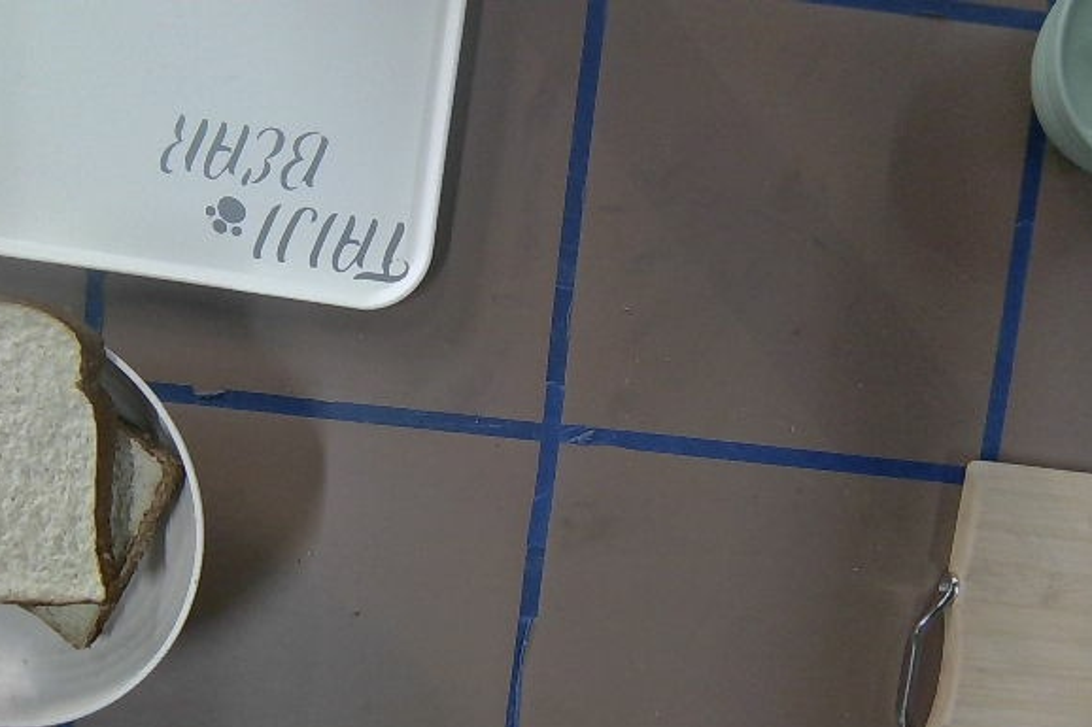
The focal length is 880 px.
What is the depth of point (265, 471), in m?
0.468
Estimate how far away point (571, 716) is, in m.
0.484
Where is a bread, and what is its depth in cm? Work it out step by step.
Location: (6, 414)
Edge pixels: (9, 301), (9, 601)
Size in the image = 601 − 301 = 300 px
True size ≈ 13.3 cm
Distance from the camera = focal length × true size ÷ size in the image = 880 × 13.3 ÷ 300 = 39.0 cm
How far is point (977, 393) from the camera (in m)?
0.469
